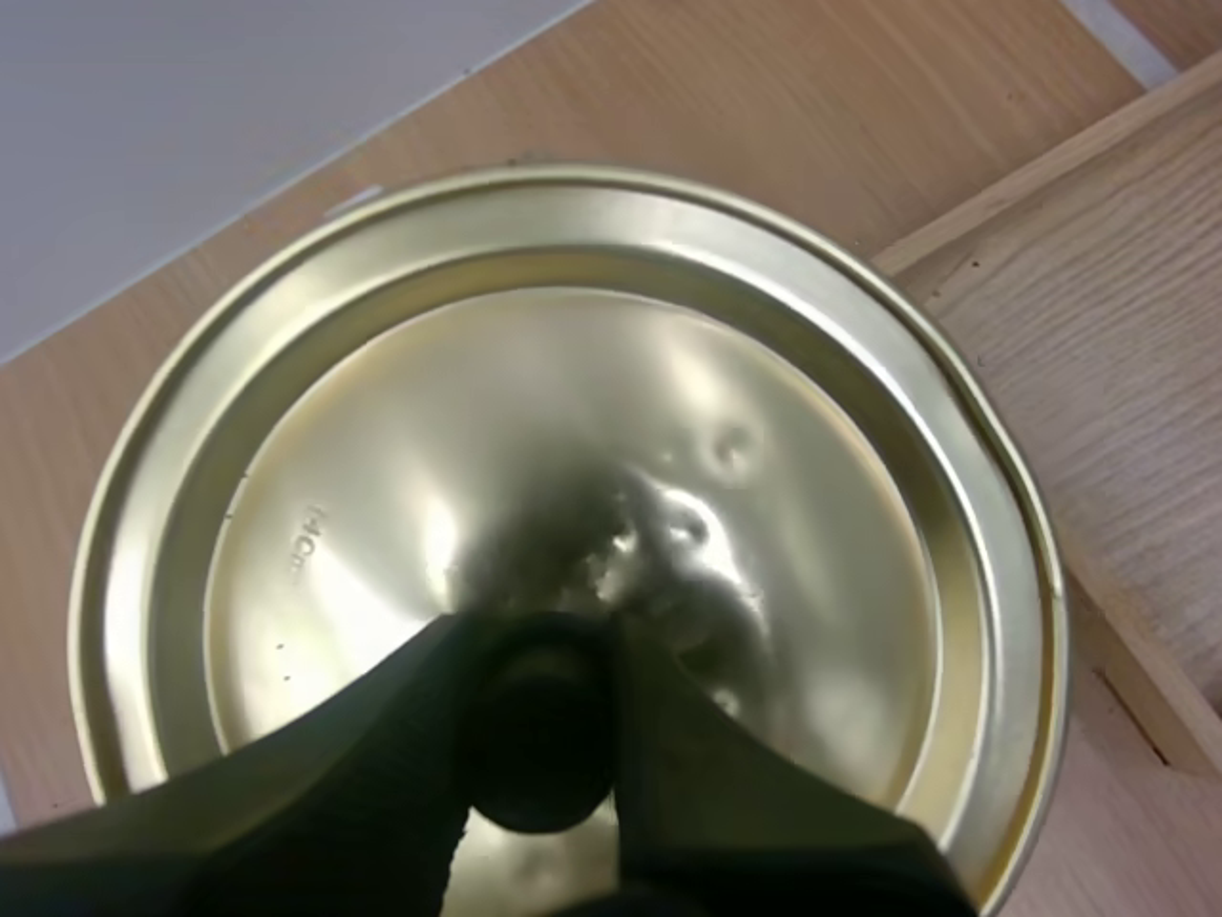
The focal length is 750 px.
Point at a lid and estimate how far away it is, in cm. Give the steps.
Location: (583, 390)
Edge pixels: (114, 454), (1055, 570)
Apparent size = sqrt((1055 - 114)**2 + (570 - 454)**2) = 948 px
Physical size ~ 17.8 cm
Distance = focal length * physical size / apparent size = 750 * 17.8 / 948 = 14.1 cm
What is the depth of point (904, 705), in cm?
14.1
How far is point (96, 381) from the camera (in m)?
0.268
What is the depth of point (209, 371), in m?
0.141
